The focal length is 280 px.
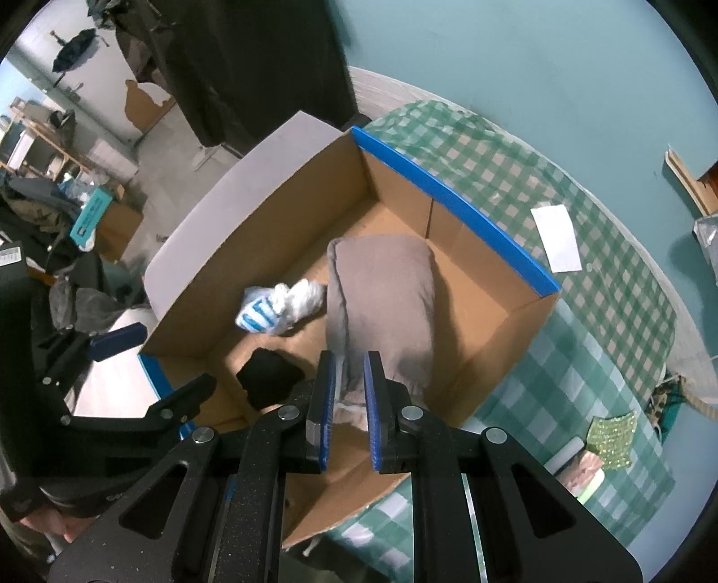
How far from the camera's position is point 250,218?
8.63 inches

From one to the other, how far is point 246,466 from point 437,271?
0.878ft

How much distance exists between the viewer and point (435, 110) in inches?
27.15

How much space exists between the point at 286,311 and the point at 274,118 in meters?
0.79

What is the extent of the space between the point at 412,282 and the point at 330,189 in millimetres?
126

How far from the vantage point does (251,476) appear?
0.05m

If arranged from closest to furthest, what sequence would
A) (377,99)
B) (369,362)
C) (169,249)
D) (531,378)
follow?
(369,362) < (531,378) < (169,249) < (377,99)

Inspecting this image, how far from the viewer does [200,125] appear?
2.438 feet

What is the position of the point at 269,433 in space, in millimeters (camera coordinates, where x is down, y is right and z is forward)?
(41, -23, 70)

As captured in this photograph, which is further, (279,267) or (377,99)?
(377,99)

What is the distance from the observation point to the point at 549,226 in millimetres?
571

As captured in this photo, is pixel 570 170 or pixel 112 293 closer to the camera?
pixel 570 170

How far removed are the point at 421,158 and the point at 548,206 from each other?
0.38 metres

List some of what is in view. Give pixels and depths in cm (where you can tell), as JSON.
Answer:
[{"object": "white paper slip", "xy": [557, 238], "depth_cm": 55.7}, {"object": "green scrubber", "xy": [613, 435]}, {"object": "green checked tablecloth", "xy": [584, 359]}, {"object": "box", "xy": [449, 197], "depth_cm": 19.6}]

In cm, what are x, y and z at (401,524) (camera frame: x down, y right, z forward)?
(26.6, 6.0, 22.5)

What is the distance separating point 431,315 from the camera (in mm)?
216

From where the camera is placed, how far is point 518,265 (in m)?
0.18

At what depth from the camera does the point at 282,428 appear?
7.3 cm
